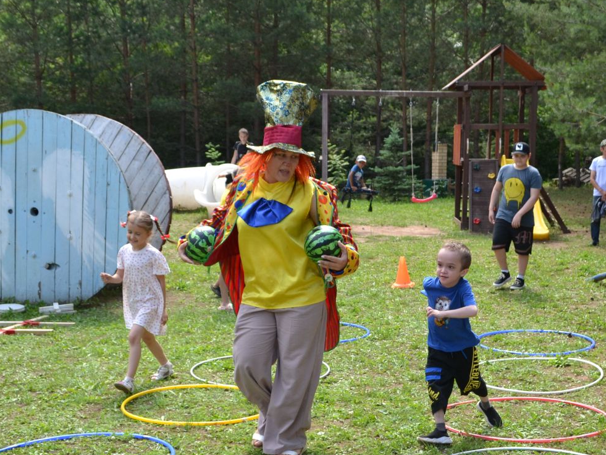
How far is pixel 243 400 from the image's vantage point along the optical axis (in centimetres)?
702

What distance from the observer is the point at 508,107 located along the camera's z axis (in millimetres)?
38682

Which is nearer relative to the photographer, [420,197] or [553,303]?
[553,303]

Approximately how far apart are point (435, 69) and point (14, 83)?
17.2 meters

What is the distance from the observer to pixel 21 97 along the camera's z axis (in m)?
35.7

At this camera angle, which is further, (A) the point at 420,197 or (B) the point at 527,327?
(A) the point at 420,197

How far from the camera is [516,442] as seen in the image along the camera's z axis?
18.7 feet

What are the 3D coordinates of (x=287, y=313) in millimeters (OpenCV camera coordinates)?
(-93, 537, 5485)

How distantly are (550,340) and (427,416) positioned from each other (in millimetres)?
2876

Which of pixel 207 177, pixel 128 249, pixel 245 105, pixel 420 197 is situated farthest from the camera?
pixel 245 105

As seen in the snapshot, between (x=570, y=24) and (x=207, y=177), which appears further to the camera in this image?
(x=207, y=177)

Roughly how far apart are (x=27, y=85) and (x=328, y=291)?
33.6 meters

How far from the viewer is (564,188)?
112 feet

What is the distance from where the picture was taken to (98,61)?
36829 millimetres

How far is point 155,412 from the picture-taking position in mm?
6810

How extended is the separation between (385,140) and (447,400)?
30312 mm

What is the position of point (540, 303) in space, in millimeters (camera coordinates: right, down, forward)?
(2930, 927, 10644)

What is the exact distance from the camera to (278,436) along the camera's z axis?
5652 millimetres

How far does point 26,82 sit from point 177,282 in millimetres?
26539

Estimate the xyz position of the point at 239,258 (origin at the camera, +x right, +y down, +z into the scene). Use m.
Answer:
(-0.40, 0.20, 5.73)

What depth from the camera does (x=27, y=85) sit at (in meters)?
36.8

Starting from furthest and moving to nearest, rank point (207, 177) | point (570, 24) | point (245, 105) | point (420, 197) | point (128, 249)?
point (245, 105)
point (420, 197)
point (207, 177)
point (570, 24)
point (128, 249)

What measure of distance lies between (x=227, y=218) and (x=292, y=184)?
0.46m
